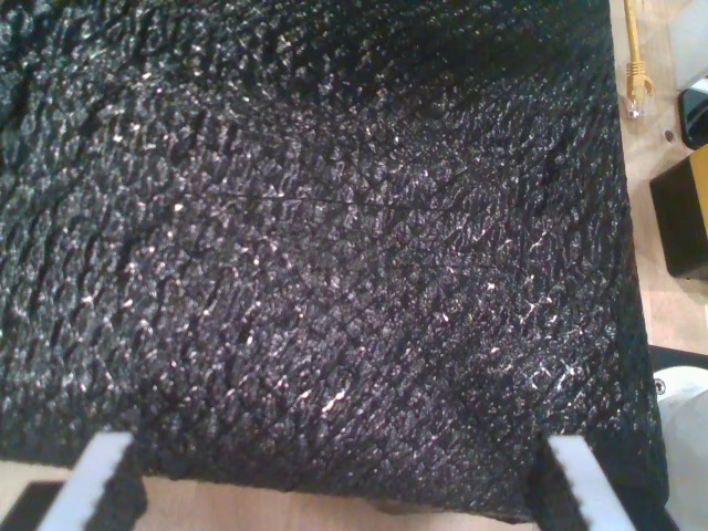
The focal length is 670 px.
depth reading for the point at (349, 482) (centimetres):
23.0
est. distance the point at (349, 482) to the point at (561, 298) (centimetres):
11.9
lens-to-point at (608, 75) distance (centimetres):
36.0
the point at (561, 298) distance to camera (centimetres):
28.2
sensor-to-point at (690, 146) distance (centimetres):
46.7
